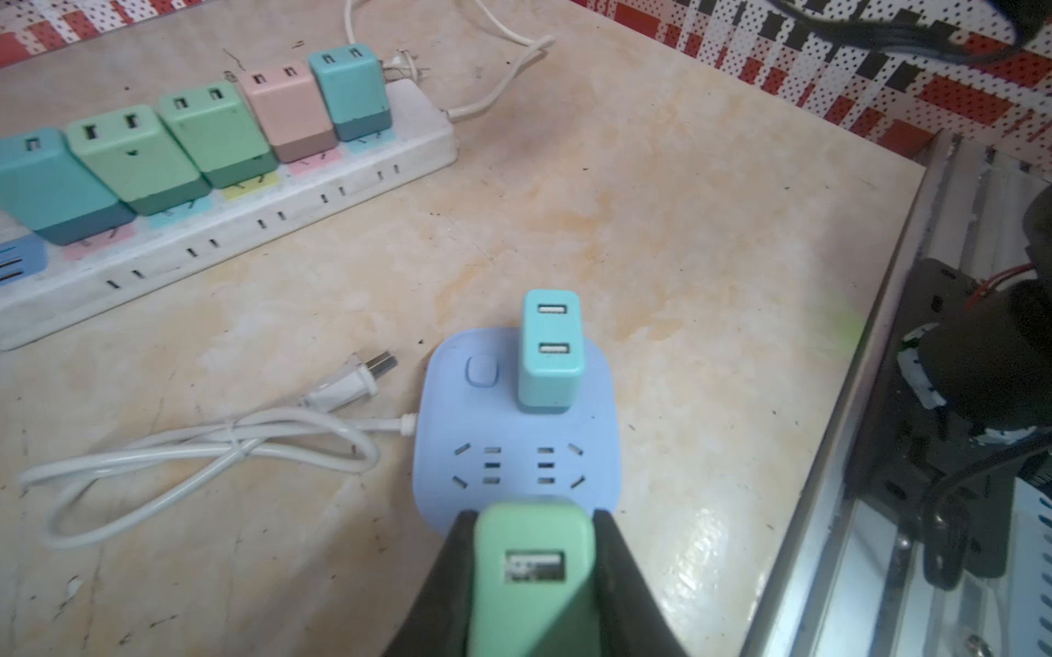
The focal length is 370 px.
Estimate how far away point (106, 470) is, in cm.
18.0
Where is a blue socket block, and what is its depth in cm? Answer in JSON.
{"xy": [513, 443], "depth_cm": 17.6}
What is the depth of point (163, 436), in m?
0.192
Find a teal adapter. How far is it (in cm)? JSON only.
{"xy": [550, 353], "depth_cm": 15.1}
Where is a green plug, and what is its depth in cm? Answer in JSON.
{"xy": [531, 574], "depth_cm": 7.3}
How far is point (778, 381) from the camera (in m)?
0.233
